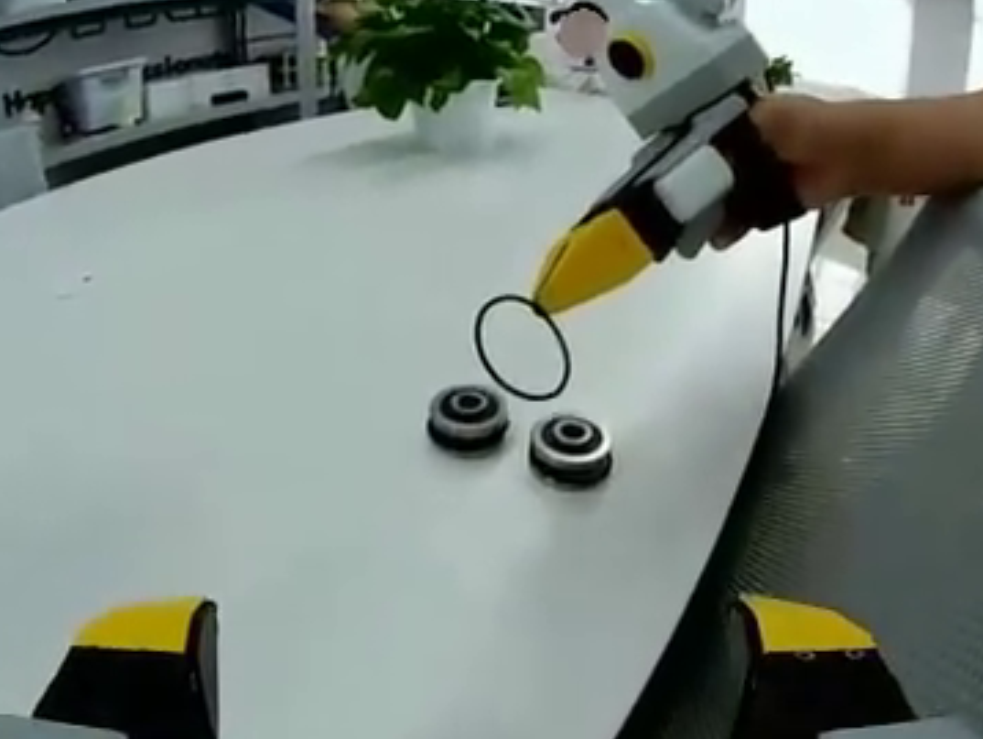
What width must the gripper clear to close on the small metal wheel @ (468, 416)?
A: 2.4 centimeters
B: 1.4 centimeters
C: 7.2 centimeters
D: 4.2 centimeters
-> D
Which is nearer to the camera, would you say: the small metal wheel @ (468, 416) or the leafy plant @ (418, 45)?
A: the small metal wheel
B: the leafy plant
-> A
